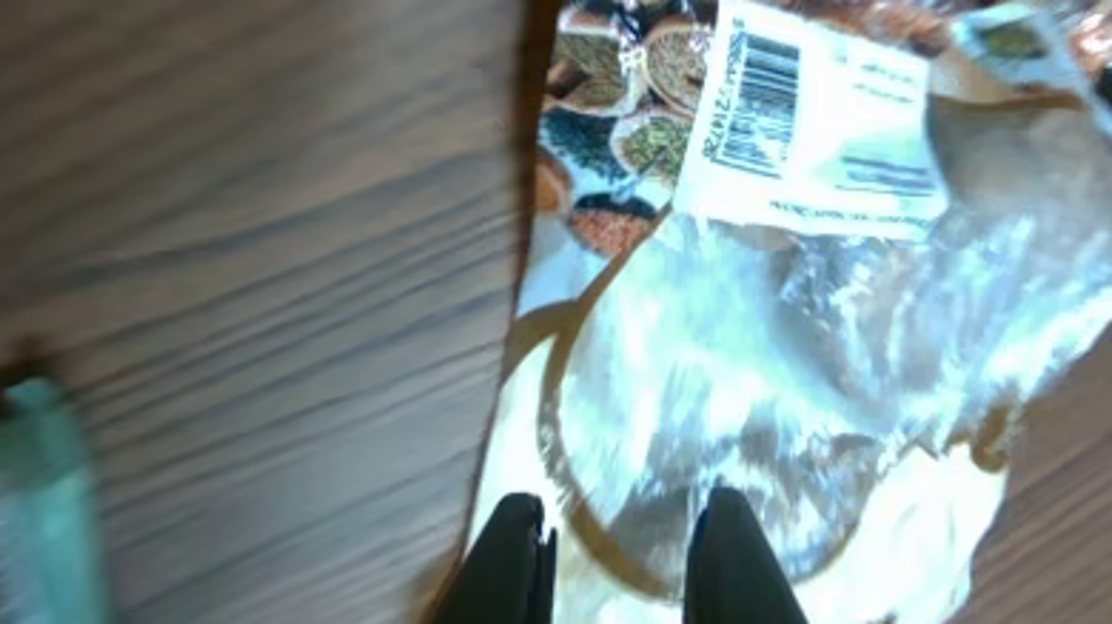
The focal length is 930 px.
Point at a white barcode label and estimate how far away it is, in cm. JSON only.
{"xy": [811, 158], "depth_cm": 16.5}
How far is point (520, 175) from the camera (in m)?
0.185
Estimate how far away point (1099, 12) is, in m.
0.185
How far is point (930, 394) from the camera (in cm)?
19.9
